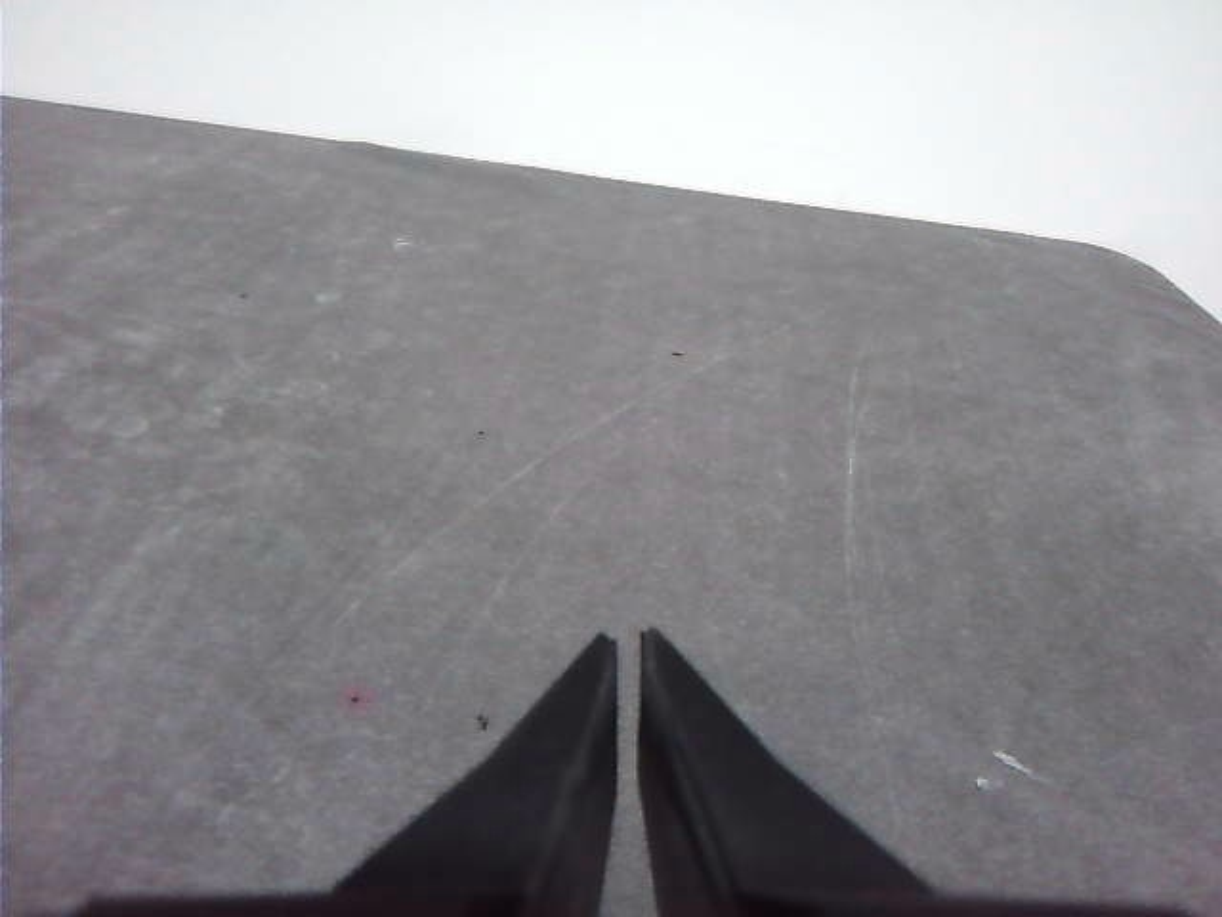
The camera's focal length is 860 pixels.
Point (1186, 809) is 0 mm above the table.
